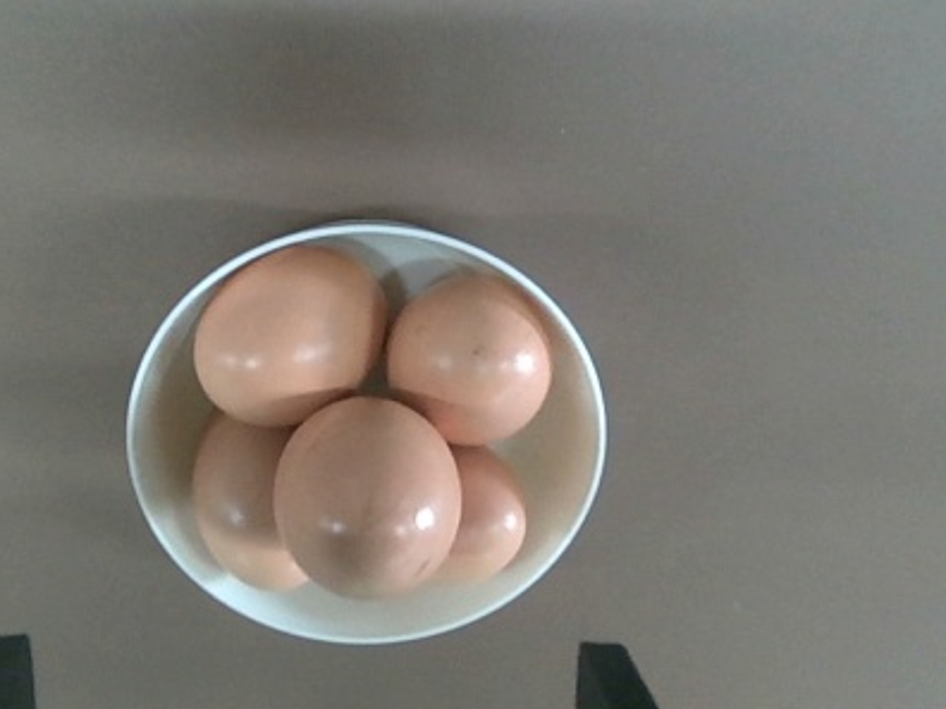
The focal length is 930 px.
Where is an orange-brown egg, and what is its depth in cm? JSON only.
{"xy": [469, 354], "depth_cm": 22.1}
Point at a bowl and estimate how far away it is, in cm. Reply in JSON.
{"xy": [388, 251], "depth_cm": 24.2}
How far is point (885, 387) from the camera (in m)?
0.279
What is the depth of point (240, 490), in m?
0.236
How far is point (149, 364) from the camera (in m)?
0.226
